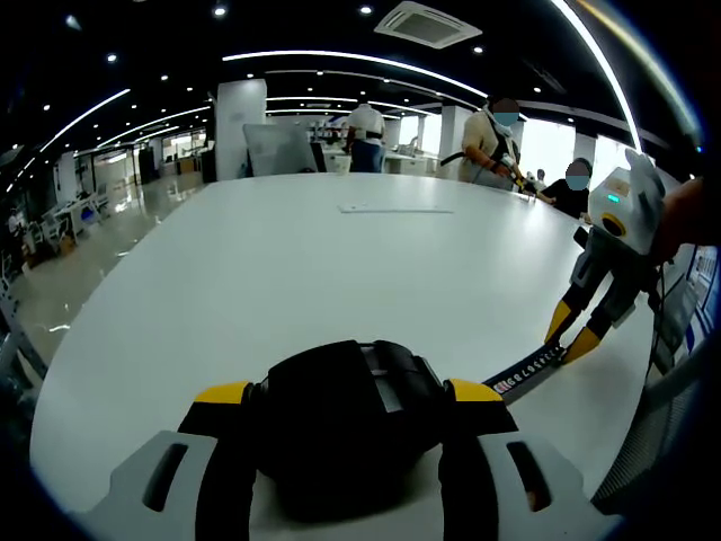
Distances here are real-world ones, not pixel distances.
The estimated distance from point (532,382) to point (408,81) is 537.5 centimetres.
Comparing point (384,216) with the white table at (337,271), the nearer to the camera is the white table at (337,271).
Looking through the camera, point (532,382) is about 14.5 centimetres away.
Ranking point (446,315) and point (219,259) by depth, the farther comes out as point (219,259).
The estimated depth of point (468,393) from the camera is 8.2 centimetres.
Relative to the camera, point (215,393) sits at a depth of 7.9 centimetres.
